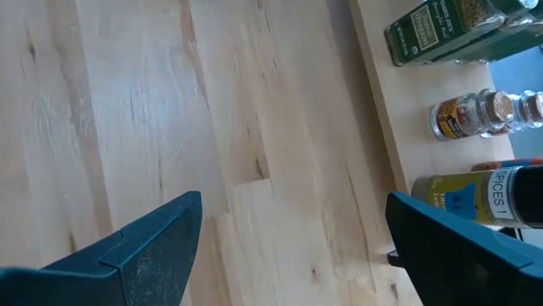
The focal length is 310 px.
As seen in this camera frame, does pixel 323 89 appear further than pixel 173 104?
Yes

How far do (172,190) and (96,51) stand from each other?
11.9 centimetres

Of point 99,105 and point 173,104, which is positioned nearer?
point 99,105

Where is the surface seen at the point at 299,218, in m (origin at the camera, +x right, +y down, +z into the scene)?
(0.025, 0.059, 0.284)

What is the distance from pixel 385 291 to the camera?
316 millimetres

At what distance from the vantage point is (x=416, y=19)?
0.275 m

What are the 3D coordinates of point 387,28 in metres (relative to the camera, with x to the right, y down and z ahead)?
(0.114, -0.122, 0.304)

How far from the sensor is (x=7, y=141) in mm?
195

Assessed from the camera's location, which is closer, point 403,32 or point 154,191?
point 154,191

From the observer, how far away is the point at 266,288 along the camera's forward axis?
10.21 inches

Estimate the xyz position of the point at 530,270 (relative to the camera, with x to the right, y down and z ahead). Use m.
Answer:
(0.047, 0.022, 0.057)

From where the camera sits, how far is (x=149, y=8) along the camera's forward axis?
251 mm

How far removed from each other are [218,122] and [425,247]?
0.205 meters

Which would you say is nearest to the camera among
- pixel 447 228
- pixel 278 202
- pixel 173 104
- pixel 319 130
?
pixel 447 228

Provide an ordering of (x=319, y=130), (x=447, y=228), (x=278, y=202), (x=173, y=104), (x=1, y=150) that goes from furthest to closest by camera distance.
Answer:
(x=319, y=130), (x=278, y=202), (x=173, y=104), (x=1, y=150), (x=447, y=228)

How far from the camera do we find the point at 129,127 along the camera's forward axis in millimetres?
230

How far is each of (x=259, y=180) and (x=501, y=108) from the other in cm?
22.3

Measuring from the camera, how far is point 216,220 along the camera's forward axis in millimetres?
249

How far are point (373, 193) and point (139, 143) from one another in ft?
0.767

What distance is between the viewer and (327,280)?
0.942ft

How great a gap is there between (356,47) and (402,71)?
0.211 ft

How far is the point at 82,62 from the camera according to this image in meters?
0.222

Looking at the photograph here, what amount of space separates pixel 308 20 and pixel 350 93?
8.9cm
